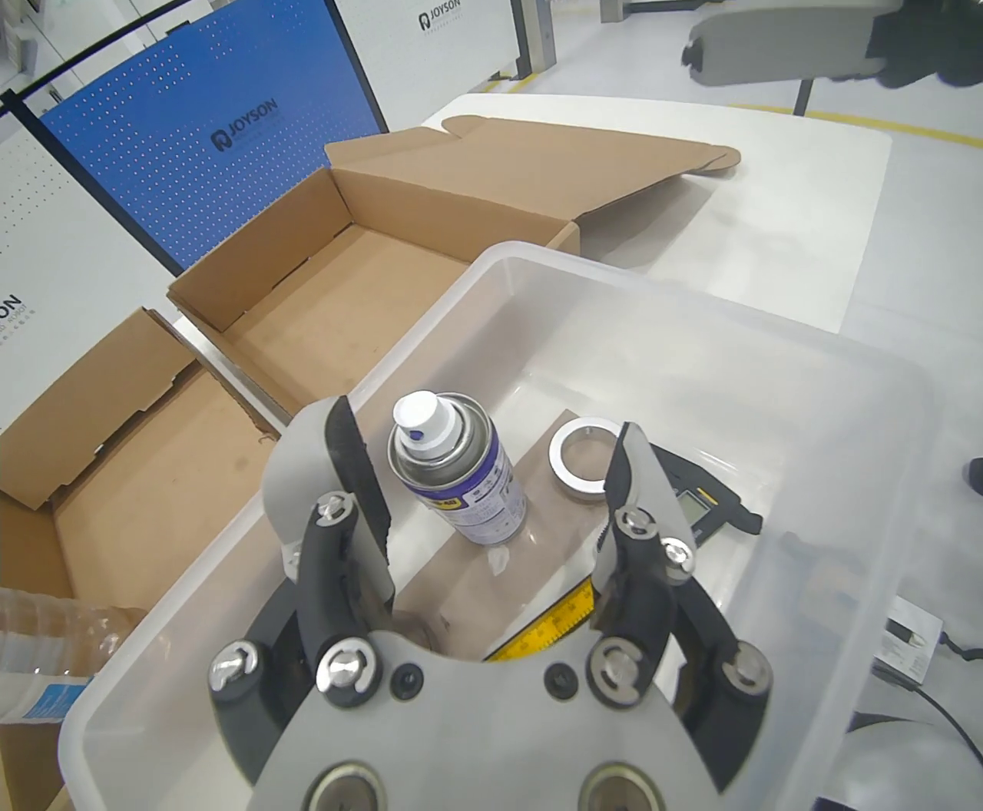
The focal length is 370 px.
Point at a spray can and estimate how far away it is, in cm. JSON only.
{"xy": [461, 484], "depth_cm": 13.9}
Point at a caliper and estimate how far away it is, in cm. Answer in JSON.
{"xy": [704, 508], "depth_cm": 18.1}
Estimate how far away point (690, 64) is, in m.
0.10
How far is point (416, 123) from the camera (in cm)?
234.8
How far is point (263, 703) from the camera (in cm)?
6.4
